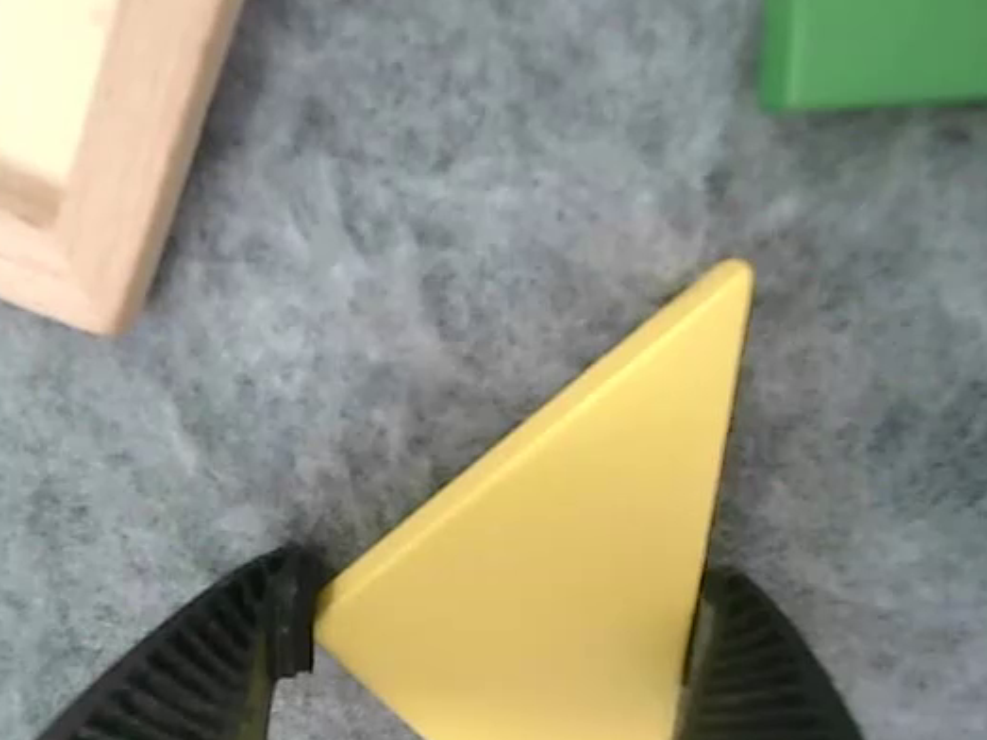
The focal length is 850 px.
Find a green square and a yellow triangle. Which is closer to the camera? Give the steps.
Green square: at (850, 44), depth ≈ 8.6 cm
Yellow triangle: at (518, 620), depth ≈ 11.1 cm
Compare the depths: 8.6 < 11.1
Closer to the camera: green square
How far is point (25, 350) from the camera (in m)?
0.11
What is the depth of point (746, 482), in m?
0.11
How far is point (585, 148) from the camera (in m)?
0.10
